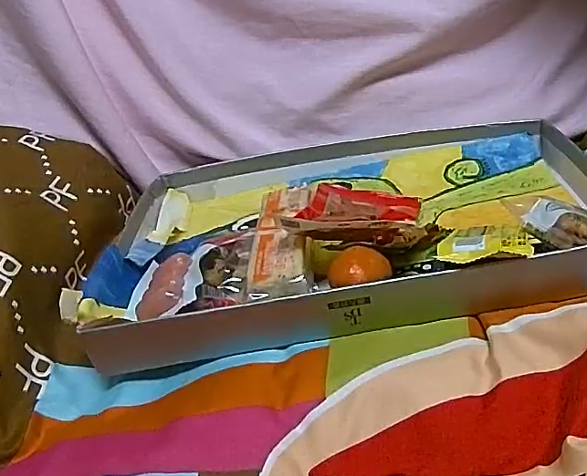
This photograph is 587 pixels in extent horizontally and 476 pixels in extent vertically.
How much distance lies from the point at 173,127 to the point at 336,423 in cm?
36.7

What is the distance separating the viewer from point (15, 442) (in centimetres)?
37.5

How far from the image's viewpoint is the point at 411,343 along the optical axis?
1.215ft

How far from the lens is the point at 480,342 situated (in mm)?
357

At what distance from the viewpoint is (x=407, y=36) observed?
1.915 ft

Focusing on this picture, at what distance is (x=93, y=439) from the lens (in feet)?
1.17

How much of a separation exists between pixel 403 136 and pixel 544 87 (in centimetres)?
13.9

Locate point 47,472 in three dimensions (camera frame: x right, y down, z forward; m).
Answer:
(-0.137, 0.121, 0.336)

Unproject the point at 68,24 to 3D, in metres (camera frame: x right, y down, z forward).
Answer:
(-0.215, -0.204, 0.592)

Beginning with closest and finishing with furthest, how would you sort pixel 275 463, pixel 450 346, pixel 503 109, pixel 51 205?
pixel 275 463 < pixel 450 346 < pixel 51 205 < pixel 503 109

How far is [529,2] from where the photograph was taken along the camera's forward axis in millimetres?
585

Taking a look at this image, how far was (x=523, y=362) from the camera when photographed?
0.34 metres

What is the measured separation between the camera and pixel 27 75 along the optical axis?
62.2cm

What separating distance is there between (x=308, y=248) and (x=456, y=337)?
0.10 metres

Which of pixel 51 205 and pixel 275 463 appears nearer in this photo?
pixel 275 463

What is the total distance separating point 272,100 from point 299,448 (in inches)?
14.17

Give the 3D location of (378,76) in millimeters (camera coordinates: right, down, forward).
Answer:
(72, -147, 596)

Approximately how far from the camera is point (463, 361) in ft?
1.14

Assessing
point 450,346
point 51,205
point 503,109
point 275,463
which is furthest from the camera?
point 503,109

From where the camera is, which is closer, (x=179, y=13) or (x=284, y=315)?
(x=284, y=315)

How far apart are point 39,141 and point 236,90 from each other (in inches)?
7.16

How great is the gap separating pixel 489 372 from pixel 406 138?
299 mm

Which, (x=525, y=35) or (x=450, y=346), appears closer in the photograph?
(x=450, y=346)
